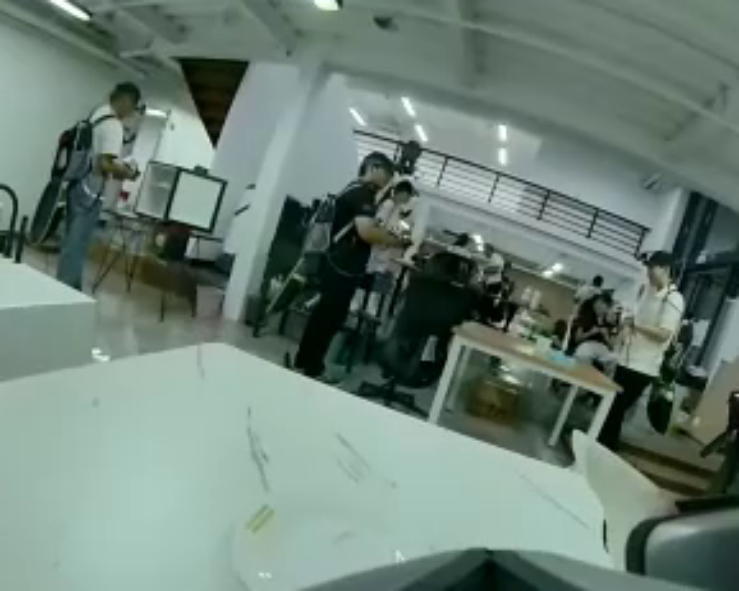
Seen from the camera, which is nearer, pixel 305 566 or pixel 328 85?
pixel 305 566

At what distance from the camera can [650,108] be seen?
247.4cm

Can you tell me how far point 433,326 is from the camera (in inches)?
88.02

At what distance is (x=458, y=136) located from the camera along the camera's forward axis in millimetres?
4928

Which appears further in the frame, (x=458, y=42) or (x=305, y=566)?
(x=458, y=42)

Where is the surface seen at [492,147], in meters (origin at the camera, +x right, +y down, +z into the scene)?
(1.489, -1.962, 4.748)

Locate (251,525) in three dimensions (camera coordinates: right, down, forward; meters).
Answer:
(-0.101, 0.175, 0.278)

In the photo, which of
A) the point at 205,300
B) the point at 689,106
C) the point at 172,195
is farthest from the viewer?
the point at 205,300

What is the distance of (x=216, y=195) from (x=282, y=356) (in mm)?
1433

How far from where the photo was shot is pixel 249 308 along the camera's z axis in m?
3.98

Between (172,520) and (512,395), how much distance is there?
305.7 centimetres

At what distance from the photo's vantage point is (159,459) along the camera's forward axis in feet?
1.11

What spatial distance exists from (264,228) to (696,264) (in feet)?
17.51

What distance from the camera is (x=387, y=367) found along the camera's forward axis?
7.625 ft

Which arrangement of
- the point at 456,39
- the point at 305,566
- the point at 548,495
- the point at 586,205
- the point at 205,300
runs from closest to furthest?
the point at 305,566 < the point at 548,495 < the point at 456,39 < the point at 205,300 < the point at 586,205

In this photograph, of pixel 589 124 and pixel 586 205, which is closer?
pixel 589 124

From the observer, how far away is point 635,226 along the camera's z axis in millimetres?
4081

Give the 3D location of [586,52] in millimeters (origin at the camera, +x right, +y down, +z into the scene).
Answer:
(1415, -1821, 2301)

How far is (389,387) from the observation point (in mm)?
2488

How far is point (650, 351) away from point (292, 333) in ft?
10.44

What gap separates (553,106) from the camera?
9.799 ft

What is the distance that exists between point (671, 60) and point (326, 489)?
3041 millimetres

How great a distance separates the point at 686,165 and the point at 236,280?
433.3 cm
